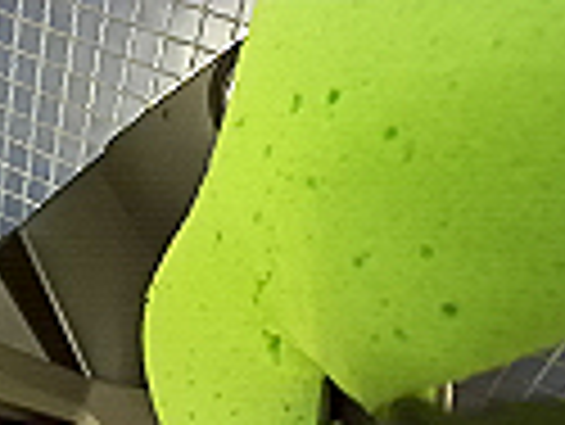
Euclidean the small-tiled floor located at <33, 115>–the point at <51, 309>	381 millimeters
the small-tiled floor located at <33, 115> depth from viewpoint	667 millimeters
depth reading for the point at <70, 278>	433 millimeters
camera distance the point at <51, 309> minus the point at <178, 115>	125 millimeters
depth to the point at <174, 160>	337 millimeters
measured depth of the point at <110, 318>	428 millimeters
lens-to-point at <61, 24> distance	615 millimeters
